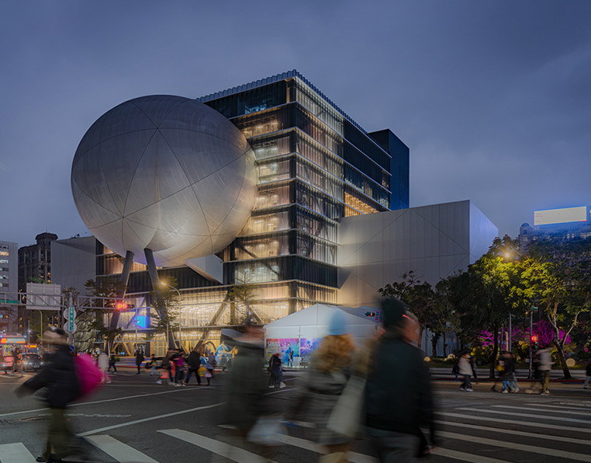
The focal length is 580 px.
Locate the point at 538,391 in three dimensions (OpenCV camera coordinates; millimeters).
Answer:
(10289, 6777, 24469)

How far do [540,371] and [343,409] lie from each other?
20419mm

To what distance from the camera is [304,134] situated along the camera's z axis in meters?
74.0

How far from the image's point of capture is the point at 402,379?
14.6 feet

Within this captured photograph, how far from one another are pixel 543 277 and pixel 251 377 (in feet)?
101

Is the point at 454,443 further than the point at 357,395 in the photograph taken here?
Yes

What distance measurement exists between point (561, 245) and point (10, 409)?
30.1 m

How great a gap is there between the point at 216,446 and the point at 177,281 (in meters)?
70.7

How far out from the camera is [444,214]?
7127 cm

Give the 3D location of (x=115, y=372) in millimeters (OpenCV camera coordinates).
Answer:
(-13662, 10661, 43530)

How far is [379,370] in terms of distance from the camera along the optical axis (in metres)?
4.55

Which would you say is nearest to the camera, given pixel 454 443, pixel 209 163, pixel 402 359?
pixel 402 359

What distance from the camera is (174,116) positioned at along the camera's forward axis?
68.5 m

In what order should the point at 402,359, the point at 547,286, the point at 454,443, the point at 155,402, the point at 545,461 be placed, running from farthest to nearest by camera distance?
the point at 547,286 > the point at 155,402 > the point at 454,443 > the point at 545,461 > the point at 402,359

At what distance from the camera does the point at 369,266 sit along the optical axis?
76026 millimetres

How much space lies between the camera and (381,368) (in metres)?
4.54

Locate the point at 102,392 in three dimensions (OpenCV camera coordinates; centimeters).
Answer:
(-785, 655, 2340)

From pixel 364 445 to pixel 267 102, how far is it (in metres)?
69.1

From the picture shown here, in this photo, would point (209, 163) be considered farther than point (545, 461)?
Yes

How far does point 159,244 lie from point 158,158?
1110 cm

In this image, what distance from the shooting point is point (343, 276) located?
79.1m

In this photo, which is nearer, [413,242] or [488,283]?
[488,283]

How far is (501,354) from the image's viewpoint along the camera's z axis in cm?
2483
